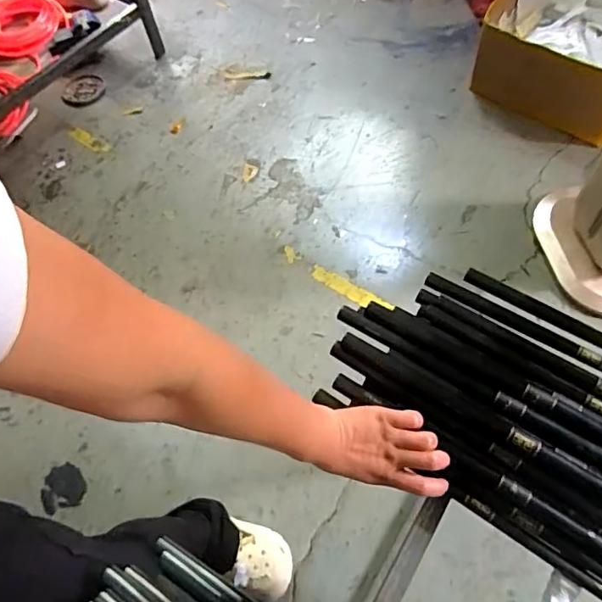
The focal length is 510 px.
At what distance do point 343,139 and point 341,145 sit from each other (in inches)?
0.87

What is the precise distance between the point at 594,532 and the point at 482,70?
1322 millimetres

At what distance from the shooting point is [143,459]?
1082mm

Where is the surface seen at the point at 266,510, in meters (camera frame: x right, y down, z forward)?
(-0.069, 0.425, 1.032)

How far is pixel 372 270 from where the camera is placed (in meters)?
1.26

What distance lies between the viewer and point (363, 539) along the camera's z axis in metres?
0.99

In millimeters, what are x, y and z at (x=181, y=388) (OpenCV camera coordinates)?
(-75, 56, 325)

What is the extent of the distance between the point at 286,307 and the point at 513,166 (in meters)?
0.75

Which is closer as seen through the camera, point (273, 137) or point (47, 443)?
point (47, 443)

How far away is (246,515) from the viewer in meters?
1.03

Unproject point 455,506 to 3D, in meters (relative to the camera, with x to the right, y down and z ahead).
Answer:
(0.303, 0.401, 0.981)

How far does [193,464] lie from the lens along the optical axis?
1.07 metres

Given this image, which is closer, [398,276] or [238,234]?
[398,276]

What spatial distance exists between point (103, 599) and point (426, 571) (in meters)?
0.69

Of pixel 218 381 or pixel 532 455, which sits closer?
pixel 218 381

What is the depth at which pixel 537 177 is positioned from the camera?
138.8 centimetres

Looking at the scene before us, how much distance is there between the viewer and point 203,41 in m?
1.77

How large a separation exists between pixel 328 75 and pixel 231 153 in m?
0.44

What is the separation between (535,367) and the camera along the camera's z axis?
1.840 ft

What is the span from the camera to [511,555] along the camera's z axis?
924 millimetres

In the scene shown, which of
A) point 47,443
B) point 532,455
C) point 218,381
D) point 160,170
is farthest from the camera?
point 160,170

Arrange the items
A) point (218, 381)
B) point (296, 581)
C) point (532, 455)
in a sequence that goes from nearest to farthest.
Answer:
point (218, 381) → point (532, 455) → point (296, 581)

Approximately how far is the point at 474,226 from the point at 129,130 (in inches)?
41.33
